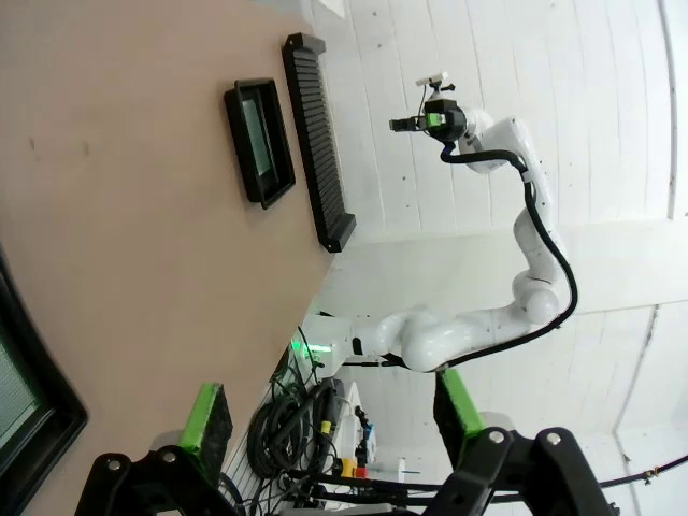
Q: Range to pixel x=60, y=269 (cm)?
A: Maybe 24.4 cm.
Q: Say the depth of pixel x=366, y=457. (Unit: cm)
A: The depth is 117.9 cm.
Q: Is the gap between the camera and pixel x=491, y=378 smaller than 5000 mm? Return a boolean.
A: True
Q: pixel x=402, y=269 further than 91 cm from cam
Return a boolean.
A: True
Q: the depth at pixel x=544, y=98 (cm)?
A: About 158.9 cm.
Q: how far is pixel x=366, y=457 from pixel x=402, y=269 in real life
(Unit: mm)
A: Roughly 1094 mm in a straight line.
